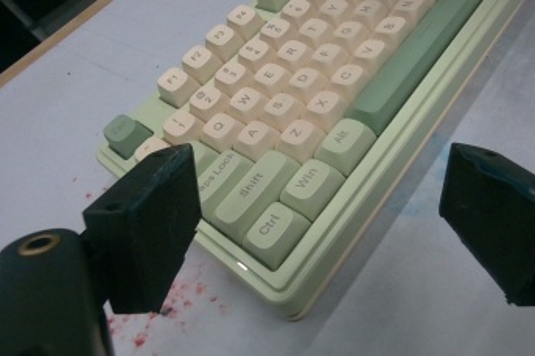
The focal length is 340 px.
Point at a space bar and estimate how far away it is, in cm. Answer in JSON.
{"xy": [384, 95], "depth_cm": 14.5}
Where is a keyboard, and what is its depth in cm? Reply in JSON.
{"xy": [308, 97], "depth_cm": 15.9}
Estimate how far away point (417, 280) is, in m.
0.13
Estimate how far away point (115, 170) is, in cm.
17.0
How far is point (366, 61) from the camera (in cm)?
15.8
